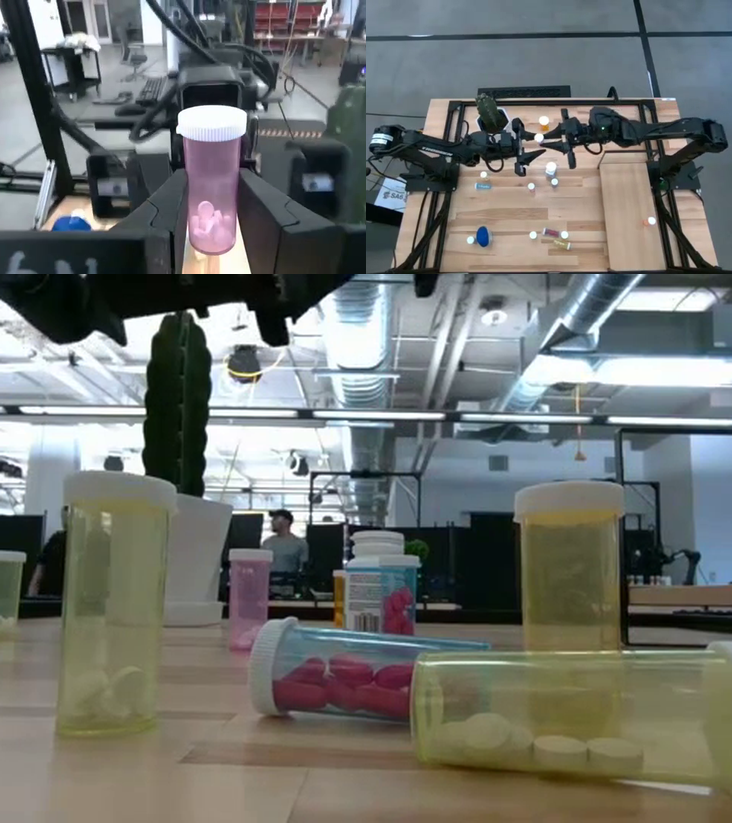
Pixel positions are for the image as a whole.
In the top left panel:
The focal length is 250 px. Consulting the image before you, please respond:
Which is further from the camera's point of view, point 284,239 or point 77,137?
point 77,137

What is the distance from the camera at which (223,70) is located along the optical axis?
7.67 inches

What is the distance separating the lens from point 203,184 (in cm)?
9.3

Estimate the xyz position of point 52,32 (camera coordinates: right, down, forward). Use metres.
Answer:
(-1.821, -1.468, 3.480)

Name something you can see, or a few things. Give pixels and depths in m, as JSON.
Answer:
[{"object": "pink medicine bottle", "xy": [210, 182], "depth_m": 0.092}]

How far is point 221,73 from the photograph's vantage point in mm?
190

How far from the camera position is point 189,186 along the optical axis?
0.096m

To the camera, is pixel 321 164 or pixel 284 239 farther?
pixel 321 164

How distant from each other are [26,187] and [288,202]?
2.407ft

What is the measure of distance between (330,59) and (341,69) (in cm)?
24.1

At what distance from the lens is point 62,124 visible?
555mm

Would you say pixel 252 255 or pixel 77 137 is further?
pixel 77 137

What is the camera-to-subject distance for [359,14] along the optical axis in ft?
11.453

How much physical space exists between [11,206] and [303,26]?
434.0cm

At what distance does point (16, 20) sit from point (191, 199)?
0.500 metres

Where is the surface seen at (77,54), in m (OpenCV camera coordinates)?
(-1.568, -1.227, 3.696)

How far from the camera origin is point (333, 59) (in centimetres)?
383.4

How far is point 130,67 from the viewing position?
3.881 metres
